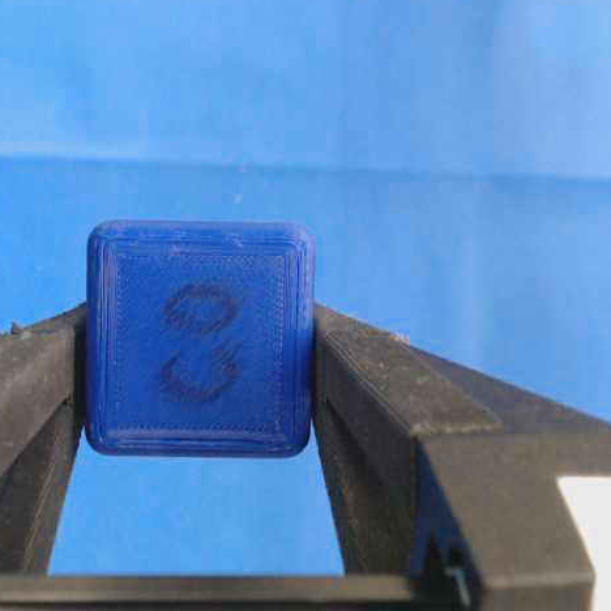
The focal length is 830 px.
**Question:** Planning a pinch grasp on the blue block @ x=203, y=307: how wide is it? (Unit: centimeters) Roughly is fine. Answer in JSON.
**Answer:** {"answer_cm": 4}

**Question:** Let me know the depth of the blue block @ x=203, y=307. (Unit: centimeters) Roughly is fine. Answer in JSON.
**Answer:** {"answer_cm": 14}

